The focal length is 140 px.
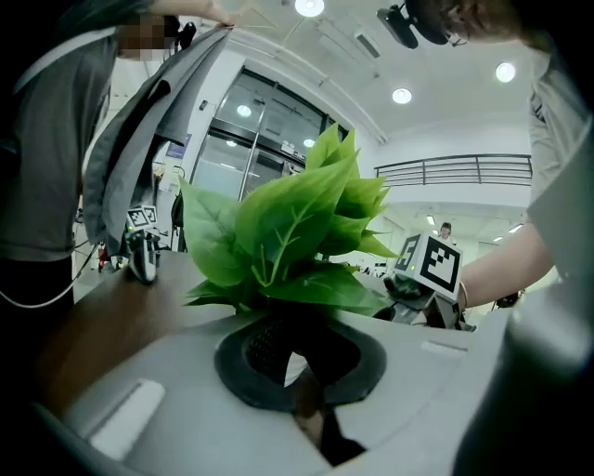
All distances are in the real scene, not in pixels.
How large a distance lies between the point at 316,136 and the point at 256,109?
5.535 feet

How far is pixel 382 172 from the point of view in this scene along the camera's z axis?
4.060m

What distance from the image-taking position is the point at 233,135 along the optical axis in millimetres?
2216

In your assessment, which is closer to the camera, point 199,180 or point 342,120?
point 199,180

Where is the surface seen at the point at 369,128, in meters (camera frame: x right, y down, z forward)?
(2.426, -3.494, 3.682)

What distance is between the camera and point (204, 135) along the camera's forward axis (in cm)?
188.6

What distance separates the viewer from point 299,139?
10.122 ft

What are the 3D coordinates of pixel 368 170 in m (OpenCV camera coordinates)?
(2.371, -2.088, 4.070)

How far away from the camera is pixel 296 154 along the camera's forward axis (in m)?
2.913

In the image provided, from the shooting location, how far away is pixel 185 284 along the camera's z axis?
0.324 m

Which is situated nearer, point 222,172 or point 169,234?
point 169,234

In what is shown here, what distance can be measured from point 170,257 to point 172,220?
1522 millimetres

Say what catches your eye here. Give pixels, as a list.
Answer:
- grey jacket (112, 140)

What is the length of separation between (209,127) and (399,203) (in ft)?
16.771

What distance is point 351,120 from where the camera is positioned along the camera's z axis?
3444 mm

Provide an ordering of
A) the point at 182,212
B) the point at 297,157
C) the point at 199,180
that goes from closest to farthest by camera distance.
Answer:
the point at 182,212
the point at 199,180
the point at 297,157

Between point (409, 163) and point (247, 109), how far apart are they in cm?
460.6

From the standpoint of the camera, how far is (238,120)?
7.411 ft
